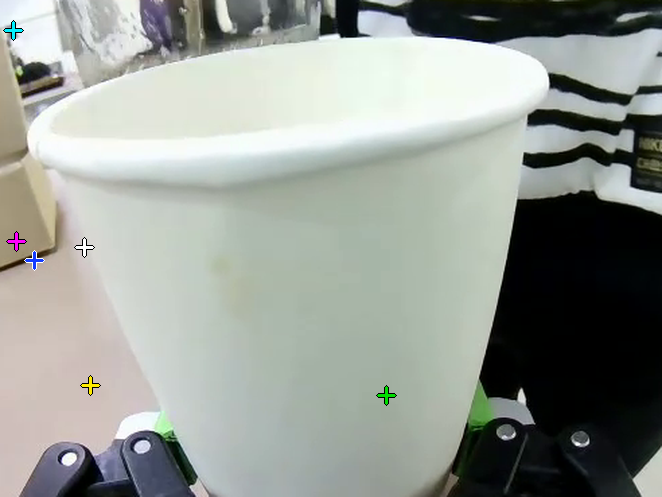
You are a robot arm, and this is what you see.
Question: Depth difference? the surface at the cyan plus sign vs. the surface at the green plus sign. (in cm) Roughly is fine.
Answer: Looks like 445 cm.

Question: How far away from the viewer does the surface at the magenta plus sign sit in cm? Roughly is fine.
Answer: The camera is 40 cm from the surface at the magenta plus sign.

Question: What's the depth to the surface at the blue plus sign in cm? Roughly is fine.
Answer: The surface at the blue plus sign sits about 41 cm away.

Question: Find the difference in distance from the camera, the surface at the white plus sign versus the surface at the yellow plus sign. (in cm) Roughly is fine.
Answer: 17 cm more distance.

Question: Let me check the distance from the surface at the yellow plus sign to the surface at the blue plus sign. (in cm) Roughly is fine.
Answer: 22 cm or so.

